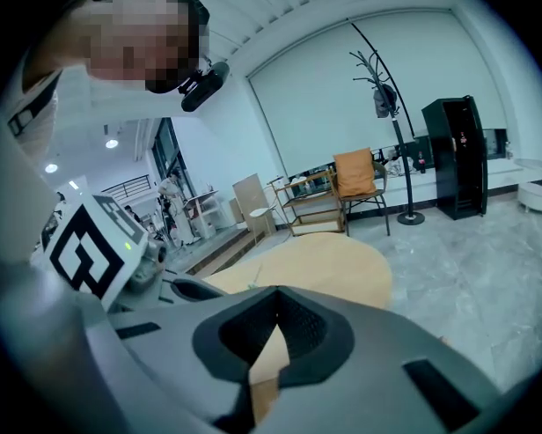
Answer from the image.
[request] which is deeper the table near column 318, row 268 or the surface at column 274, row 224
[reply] surface at column 274, row 224
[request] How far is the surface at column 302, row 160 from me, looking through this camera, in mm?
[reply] 1751
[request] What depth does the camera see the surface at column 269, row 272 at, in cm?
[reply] 46.5
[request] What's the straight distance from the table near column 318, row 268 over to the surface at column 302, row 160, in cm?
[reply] 169.1
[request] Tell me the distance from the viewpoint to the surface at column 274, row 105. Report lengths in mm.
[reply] 1605
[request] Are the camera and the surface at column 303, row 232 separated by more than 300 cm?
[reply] no
